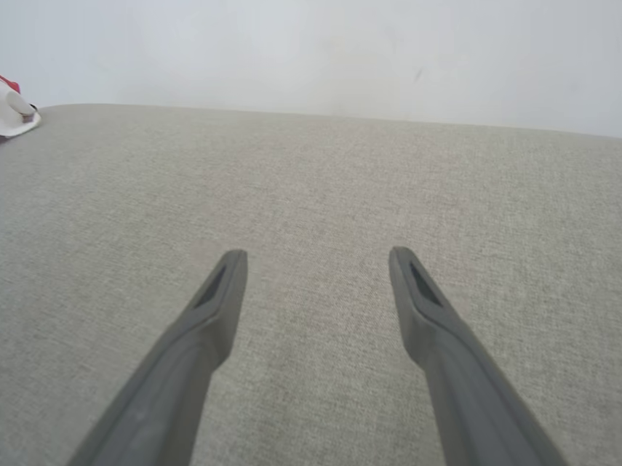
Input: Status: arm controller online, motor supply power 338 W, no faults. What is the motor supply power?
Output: 338 W
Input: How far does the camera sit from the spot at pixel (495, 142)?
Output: The depth is 285 millimetres.
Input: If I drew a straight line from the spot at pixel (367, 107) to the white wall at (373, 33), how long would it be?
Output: Roughly 94 millimetres in a straight line.
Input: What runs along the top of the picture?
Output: It is a plain, whitish wall.
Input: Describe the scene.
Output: A wide, mostly bare grey-beige surface stretches away to a pale wall. Two dark gripper fingers reach in from the bottom of the view, and a white and red item is partly visible at the left edge.
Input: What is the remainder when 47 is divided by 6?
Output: The remainder is 5, because 6 times 7 is 42.
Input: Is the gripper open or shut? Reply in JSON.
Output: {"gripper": "open"}
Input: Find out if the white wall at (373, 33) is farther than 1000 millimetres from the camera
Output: no
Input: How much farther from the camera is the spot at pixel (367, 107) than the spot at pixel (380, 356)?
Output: Around 382 millimetres deeper.
